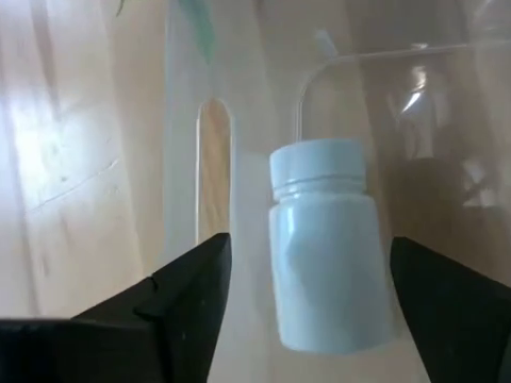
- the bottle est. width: 3.8 centimetres
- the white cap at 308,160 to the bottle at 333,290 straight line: 4.5 centimetres
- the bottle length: 7.2 centimetres
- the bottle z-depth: 11.4 centimetres
